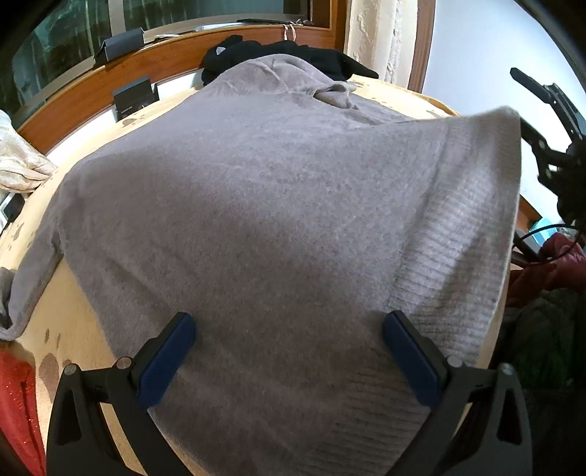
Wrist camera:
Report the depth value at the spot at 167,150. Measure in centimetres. 22.8 cm.
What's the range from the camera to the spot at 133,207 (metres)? 0.172 m.
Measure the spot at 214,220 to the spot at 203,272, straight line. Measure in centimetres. 4.4 cm.
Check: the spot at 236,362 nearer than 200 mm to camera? Yes.
